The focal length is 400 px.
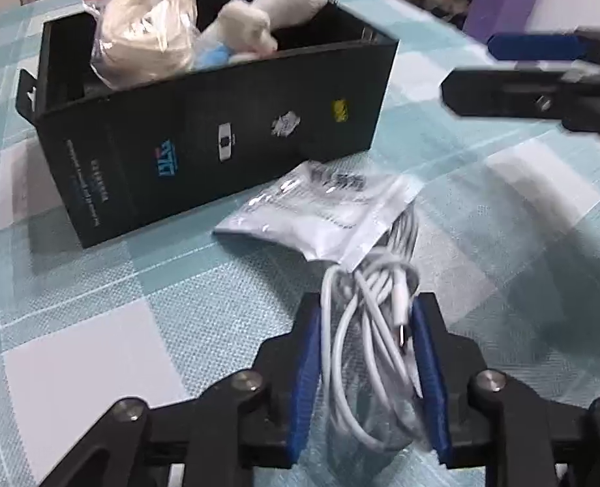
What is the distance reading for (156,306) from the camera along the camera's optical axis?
0.547 ft

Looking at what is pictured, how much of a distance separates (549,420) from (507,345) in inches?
4.40

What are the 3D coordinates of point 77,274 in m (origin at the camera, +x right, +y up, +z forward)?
(-0.107, -0.017, 0.171)

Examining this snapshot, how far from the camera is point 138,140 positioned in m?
0.151

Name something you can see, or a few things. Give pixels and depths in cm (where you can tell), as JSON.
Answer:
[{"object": "bagged white cable", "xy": [367, 315]}, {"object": "black box", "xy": [217, 133], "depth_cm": 17.2}, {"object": "checked table", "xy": [47, 322], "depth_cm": 15.3}]

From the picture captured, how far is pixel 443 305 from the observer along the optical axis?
0.584ft

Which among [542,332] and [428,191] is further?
[428,191]

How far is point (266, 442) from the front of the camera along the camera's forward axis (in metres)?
0.070

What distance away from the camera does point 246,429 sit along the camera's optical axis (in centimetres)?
7.3

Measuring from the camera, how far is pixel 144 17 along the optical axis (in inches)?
6.80

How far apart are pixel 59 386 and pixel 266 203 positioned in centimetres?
12.6

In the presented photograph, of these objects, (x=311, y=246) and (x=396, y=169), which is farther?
(x=396, y=169)

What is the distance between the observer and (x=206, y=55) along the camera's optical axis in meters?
0.193

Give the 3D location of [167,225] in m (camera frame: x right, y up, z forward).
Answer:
(-0.067, 0.008, 0.194)

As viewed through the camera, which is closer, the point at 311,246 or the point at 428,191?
the point at 311,246

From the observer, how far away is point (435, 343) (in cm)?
9.1

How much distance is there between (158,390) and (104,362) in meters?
0.027

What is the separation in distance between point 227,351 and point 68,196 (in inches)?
3.64
